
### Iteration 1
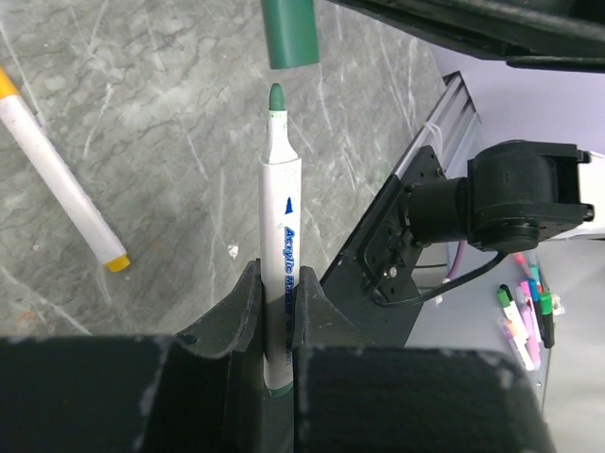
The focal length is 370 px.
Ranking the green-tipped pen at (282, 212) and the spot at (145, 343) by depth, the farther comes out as the green-tipped pen at (282, 212).
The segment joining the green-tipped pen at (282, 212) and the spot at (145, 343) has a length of 7.0 centimetres.
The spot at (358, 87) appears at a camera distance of 37.0 centimetres.

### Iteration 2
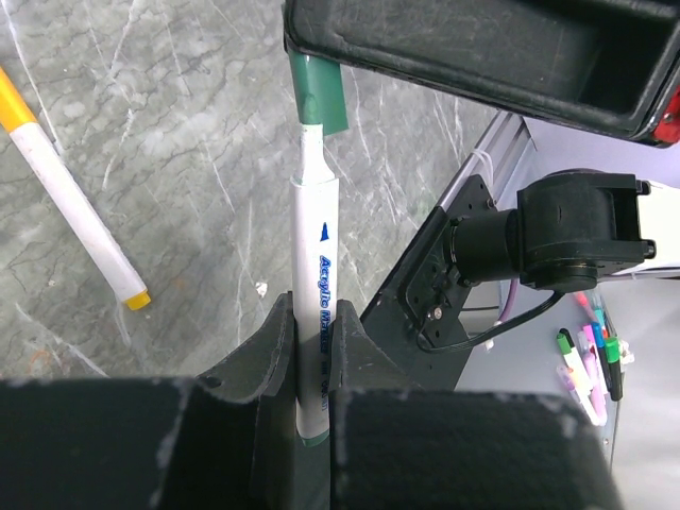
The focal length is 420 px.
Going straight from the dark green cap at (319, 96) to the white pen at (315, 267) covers 4.2 centimetres.
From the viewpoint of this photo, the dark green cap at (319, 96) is 9.5 centimetres away.
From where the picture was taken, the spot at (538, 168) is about 60.2 centimetres away.
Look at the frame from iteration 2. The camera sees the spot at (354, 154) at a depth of 33.1 centimetres.
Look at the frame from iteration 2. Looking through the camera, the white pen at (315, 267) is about 10.9 centimetres away.

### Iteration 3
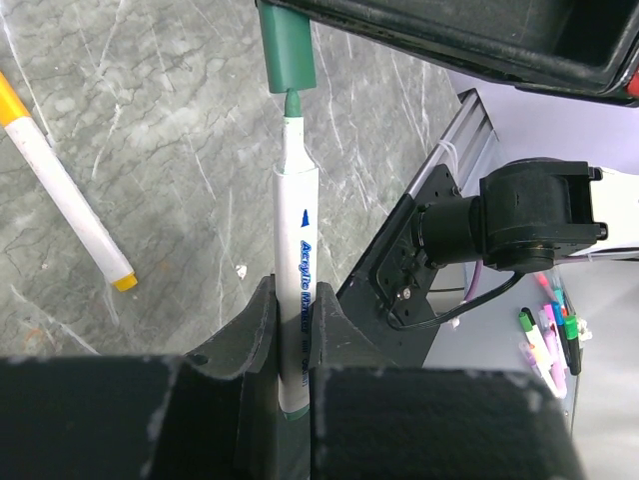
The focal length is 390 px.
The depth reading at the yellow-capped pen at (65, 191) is 18.6 centimetres.
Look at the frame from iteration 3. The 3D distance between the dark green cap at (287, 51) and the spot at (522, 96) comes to 57.1 centimetres.
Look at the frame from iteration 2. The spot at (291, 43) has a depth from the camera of 9.1 centimetres.
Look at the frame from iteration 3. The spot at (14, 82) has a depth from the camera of 18.5 centimetres.
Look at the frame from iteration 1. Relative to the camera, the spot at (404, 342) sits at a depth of 36.5 centimetres.
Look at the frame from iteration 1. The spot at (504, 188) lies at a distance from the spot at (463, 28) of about 23.6 centimetres.
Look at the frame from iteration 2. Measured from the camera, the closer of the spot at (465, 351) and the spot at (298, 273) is the spot at (298, 273).
